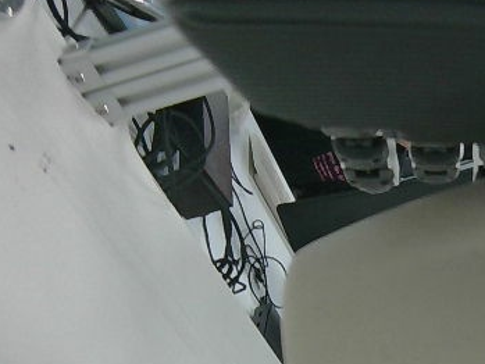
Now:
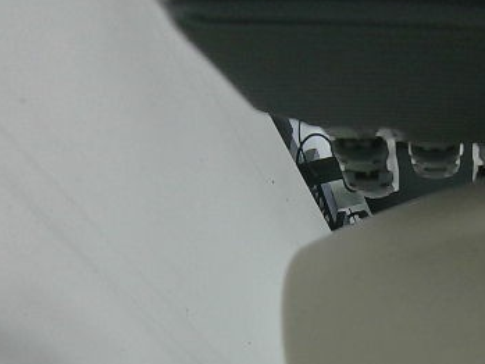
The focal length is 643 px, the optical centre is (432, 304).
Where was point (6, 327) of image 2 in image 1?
out of view
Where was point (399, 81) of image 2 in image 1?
on the gripper
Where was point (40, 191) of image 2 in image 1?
out of view
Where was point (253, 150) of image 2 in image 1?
out of view
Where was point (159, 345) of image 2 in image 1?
out of view
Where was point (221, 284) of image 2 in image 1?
out of view
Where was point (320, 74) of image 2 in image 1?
on the gripper
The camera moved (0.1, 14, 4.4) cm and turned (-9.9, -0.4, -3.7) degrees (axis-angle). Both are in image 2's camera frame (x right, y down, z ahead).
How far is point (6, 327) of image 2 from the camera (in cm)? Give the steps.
Match in image 1: out of view, so can't triangulate
Estimated depth ≈ 33.2 cm
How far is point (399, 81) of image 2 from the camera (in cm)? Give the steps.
Match in image 1: it moves with the camera, so can't triangulate
Estimated depth ≈ 8.7 cm
